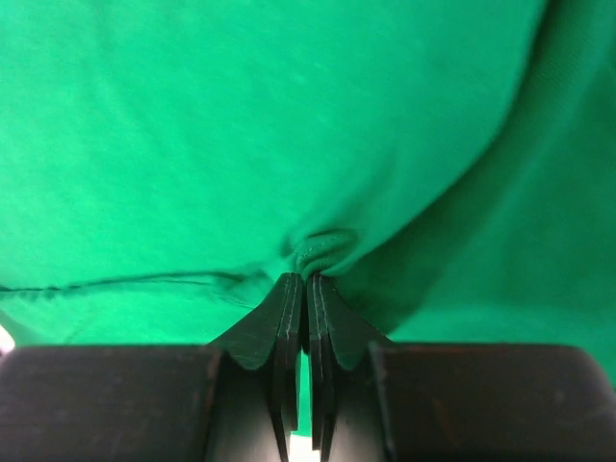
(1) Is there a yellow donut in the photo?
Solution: No, there isn't one.
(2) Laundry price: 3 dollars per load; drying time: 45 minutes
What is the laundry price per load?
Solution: The laundry price is 3 dollars per load.
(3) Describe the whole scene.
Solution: Bright green fabric fills most of the view, with soft folds and shadows running through it. At the bottom, a dark two-fingered gripper is pinching a bunched-up part of the fabric. Small patches of a pale background show at the left edge and near the bottom.
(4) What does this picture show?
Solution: A black gripper is holding a fold of green fabric between its two fingertips.
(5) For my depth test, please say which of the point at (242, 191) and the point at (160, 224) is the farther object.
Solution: Of the pair the point at (242, 191) and the point at (160, 224), the one farther out is the point at (160, 224).
